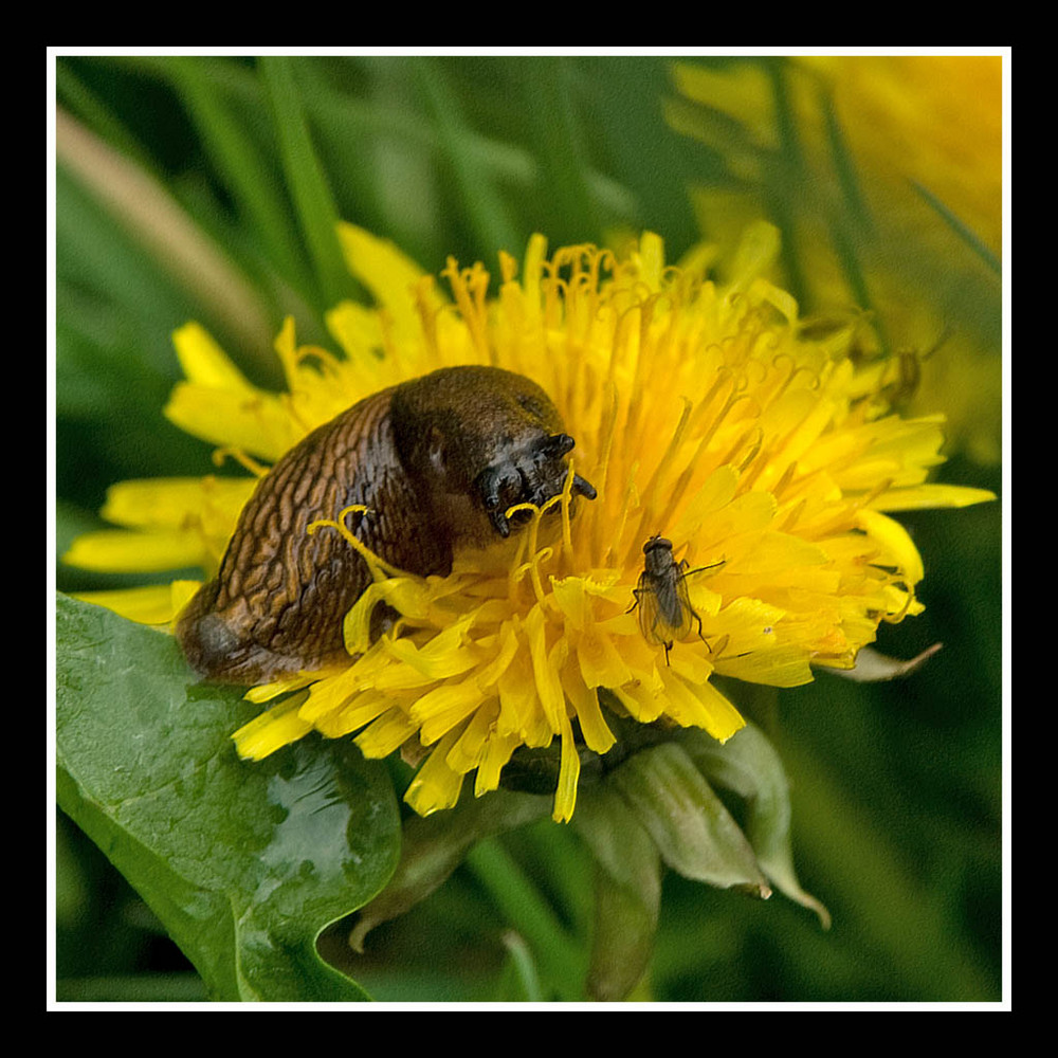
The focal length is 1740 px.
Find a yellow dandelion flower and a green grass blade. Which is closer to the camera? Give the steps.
Yellow dandelion flower: at (573, 575), depth ≈ 7.8 cm
Green grass blade: at (307, 181), depth ≈ 10.3 cm
Depths: 7.8 < 10.3
Closer: yellow dandelion flower
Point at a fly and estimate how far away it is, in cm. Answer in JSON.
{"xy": [666, 596], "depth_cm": 7.4}
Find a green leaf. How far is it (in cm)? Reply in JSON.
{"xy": [215, 812], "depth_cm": 7.7}
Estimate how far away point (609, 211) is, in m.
0.10
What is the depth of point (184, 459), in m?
0.11
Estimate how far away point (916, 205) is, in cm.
9.6
